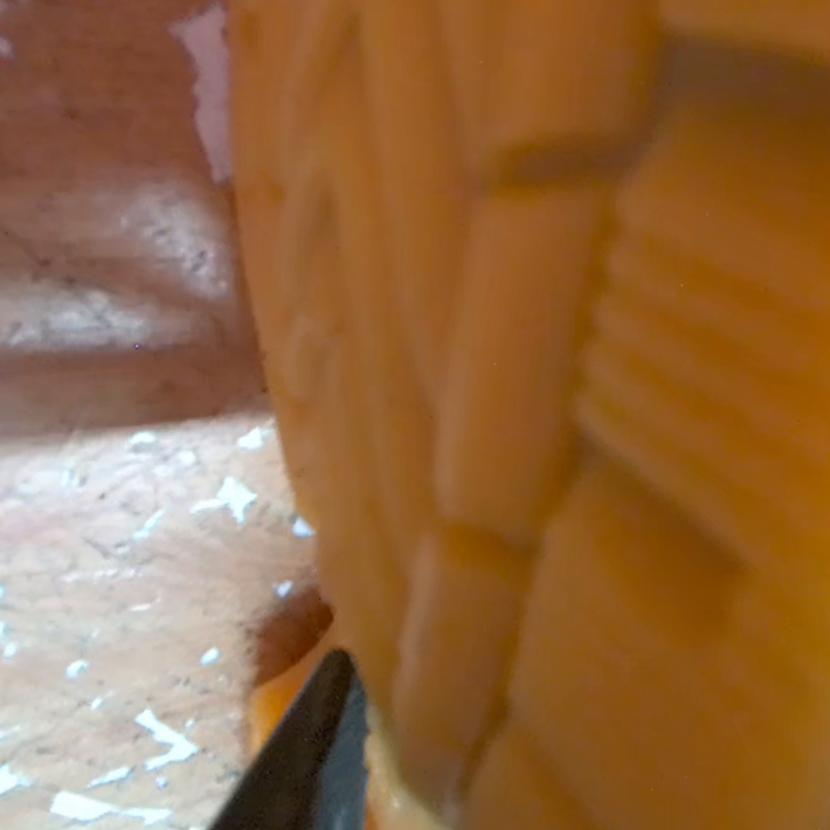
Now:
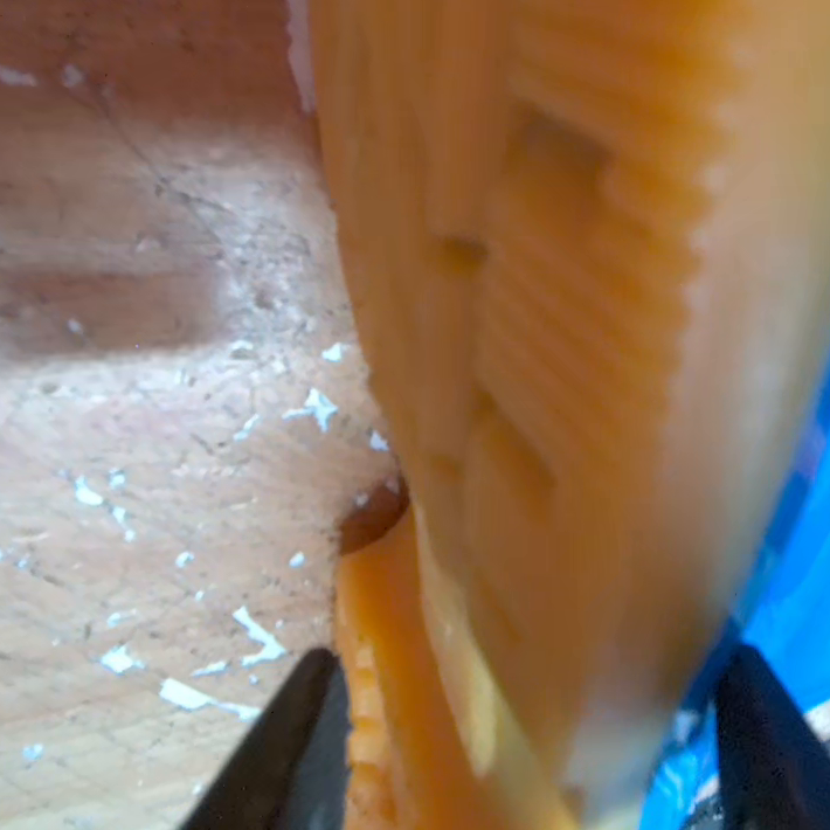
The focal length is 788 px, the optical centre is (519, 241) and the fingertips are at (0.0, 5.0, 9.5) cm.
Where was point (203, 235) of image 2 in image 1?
[93, 322]
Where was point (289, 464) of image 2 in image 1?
[199, 559]
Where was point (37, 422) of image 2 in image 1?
out of view
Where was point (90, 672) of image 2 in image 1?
out of view
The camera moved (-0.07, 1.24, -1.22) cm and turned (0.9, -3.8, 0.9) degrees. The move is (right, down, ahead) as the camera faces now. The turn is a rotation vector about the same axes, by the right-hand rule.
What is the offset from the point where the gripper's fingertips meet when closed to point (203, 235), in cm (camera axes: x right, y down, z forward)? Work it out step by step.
In image 1: (93, 322)
Lens distortion: small
Without the rotation = (93, 322) rotated by (-0.9, 3.8, -0.9) degrees = (159, 338)
Disparity in y = 338 - 235 = 103 px
Pixels from centre = 338 - 241 = 97 px
Depth = (focal length * move down - pixels from centre * move ahead) / disparity = (788 * 1.24 - 97 * (-1.22)) / 103 = (977.12 - (-118.34)) / 103 = 1095.46 / 103 = 10.6 cm
Right of the camera = (x - centre x) * depth / focal length = (203 - 519) * 10.6 / 788 = -4.3 cm
Down from the camera = (y - centre y) * depth / focal length = (235 - 241) * 10.6 / 788 = -0.1 cm
From the fingertips = (right, down, depth) - fingertips = (-4.3, -0.1, 10.6) - (0.0, 5.0, 9.5) = (-4.3, -5.1, 1.1) cm
Would closing now pinch that exact spot? no
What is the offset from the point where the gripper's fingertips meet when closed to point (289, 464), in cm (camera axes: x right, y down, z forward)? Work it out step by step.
In image 1: (199, 559)
Lens distortion: small
Without the rotation = (199, 559) rotated by (-0.9, 3.8, -0.9) degrees = (262, 570)
Disparity in y = 570 - 464 = 106 px
Pixels from centre = 570 - 241 = 329 px
Depth = (focal length * move down - pixels from centre * move ahead) / disparity = (788 * 1.24 - 329 * (-1.22)) / 106 = (977.12 - (-401.38)) / 106 = 1378.5 / 106 = 13.0 cm
Right of the camera ≈ -3.8 cm
Down from the camera ≈ 3.5 cm
From the fingertips = (right, down, depth) - fingertips = (-3.8, 3.5, 13.0) - (0.0, 5.0, 9.5) = (-3.8, -1.5, 3.5) cm
Would closing now pinch that exact spot? no
